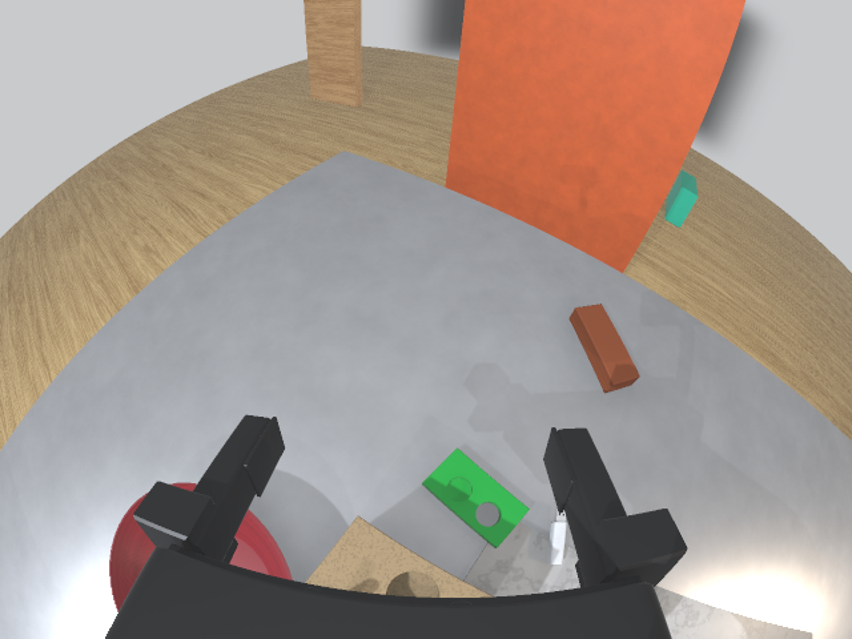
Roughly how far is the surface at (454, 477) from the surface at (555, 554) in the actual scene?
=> 10.4 cm
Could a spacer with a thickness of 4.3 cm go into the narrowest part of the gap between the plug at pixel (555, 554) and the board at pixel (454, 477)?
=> no
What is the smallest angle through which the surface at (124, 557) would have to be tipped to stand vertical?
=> 31 degrees
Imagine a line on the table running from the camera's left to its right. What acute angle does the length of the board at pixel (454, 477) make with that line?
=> 44 degrees
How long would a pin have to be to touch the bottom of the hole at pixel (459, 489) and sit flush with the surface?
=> 0.4 cm
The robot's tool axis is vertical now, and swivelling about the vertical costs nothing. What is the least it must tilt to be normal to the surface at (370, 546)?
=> 0 degrees
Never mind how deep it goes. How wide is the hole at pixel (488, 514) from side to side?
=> 2.1 cm
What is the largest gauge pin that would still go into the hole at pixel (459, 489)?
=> 2.1 cm
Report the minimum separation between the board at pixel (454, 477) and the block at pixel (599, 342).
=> 14.3 cm
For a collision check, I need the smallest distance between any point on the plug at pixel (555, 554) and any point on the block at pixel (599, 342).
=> 12.7 cm
